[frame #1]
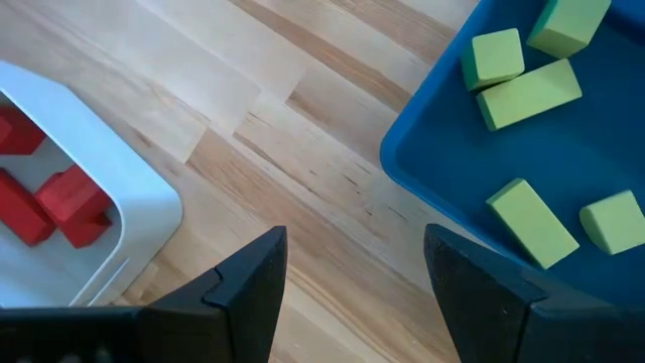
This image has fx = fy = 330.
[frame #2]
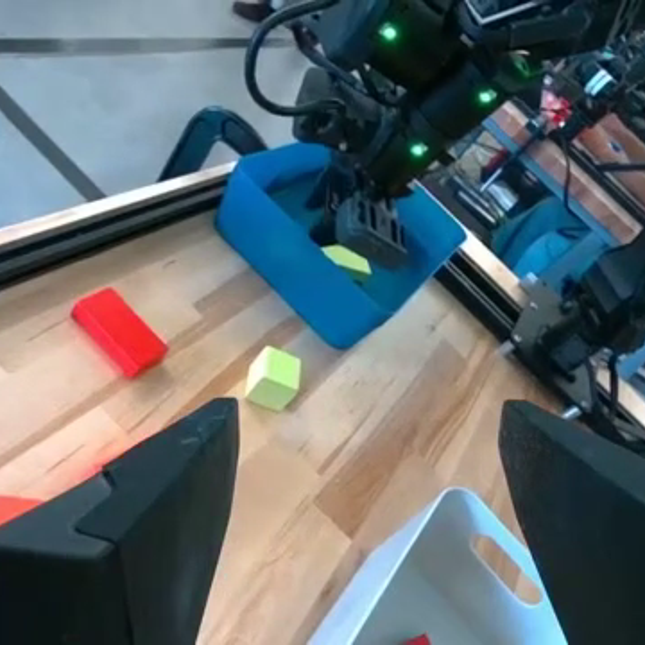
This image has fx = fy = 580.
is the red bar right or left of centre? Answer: left
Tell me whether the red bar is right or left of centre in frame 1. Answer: left
